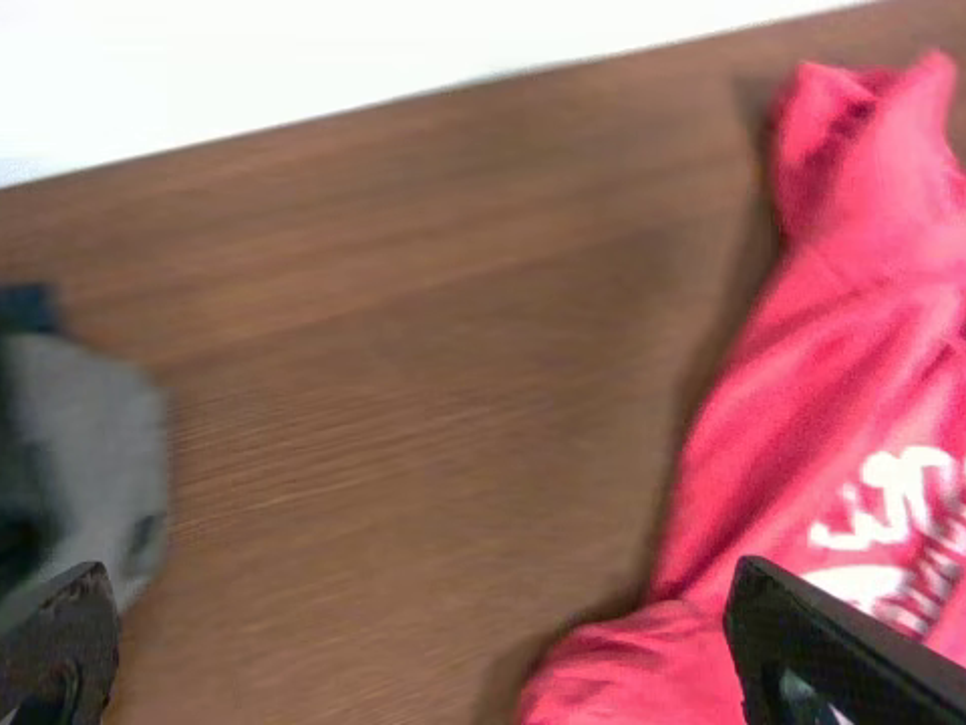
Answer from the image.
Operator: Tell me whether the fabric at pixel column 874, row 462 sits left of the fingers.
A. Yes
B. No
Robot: B.
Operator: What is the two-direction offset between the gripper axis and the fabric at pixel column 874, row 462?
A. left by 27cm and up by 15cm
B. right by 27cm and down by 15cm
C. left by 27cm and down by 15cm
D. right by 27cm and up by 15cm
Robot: B.
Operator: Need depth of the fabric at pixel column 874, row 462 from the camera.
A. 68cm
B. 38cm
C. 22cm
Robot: B.
